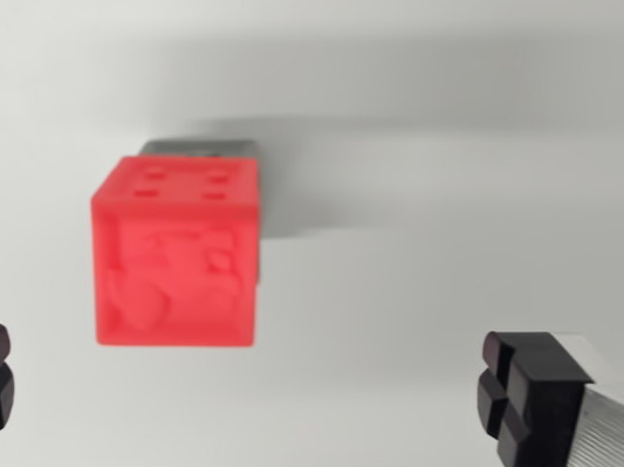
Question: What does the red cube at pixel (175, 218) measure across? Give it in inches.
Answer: Looks like 2.1 inches.

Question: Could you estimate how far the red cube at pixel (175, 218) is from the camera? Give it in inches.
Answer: 7.7 inches.

